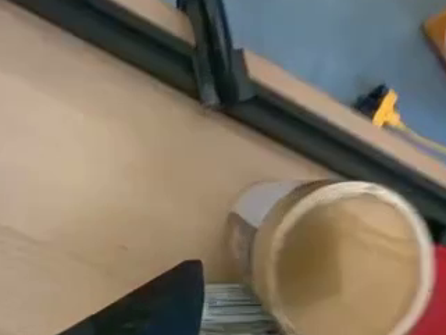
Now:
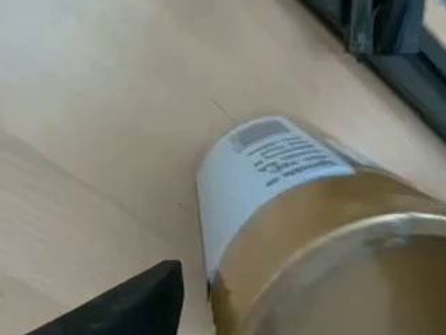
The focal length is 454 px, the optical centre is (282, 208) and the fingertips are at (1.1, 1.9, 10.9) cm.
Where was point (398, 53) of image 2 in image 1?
[241, 101]
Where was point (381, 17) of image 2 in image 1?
[219, 80]
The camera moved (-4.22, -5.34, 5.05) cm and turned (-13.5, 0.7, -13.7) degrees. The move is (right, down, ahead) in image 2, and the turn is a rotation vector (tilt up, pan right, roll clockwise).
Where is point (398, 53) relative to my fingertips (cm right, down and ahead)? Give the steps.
Match in image 1: (241, 101)
Lens distortion: small
Without the rotation = (241, 101) rotated by (13.5, -0.7, 13.7) degrees = (274, -28)
Parallax in x = 274 - 398 = -124 px
Pixels from centre = 274 - 282 = -8 px
Depth = (focal length * move right - pixels from centre * move ahead) / parallax = (454 * (-4.22) - (-8) * 5.05) / (-124) = (-1915.88 - (-40.4)) / (-124) = -1875.48 / (-124) = 15.1 cm
Right of the camera = (x - centre x) * depth / focal length = (398 - 282) * 15.1 / 454 = 3.9 cm
Down from the camera = (y - centre y) * depth / focal length = (53 - 208) * 15.1 / 454 = -5.2 cm
Offset = (right, down, depth) - fingertips = (3.9, -5.2, 15.1) - (1.1, 1.9, 10.9) = (2.8, -7.1, 4.2) cm
Between the fingers? no
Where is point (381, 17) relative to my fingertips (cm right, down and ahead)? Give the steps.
Match in image 1: (219, 80)
Lens distortion: small
Without the rotation = (219, 80) rotated by (13.5, -0.7, 13.7) degrees = (256, -59)
Parallax in x = 256 - 381 = -125 px
Pixels from centre = 256 - 282 = -26 px
Depth = (focal length * move right - pixels from centre * move ahead) / parallax = (454 * (-4.22) - (-26) * 5.05) / (-125) = (-1915.88 - (-131.3)) / (-125) = -1784.58 / (-125) = 14.3 cm
Right of the camera = (x - centre x) * depth / focal length = (381 - 282) * 14.3 / 454 = 3.1 cm
Down from the camera = (y - centre y) * depth / focal length = (17 - 208) * 14.3 / 454 = -6.0 cm
Offset = (right, down, depth) - fingertips = (3.1, -6.0, 14.3) - (1.1, 1.9, 10.9) = (2.0, -7.9, 3.4) cm
Between the fingers? no
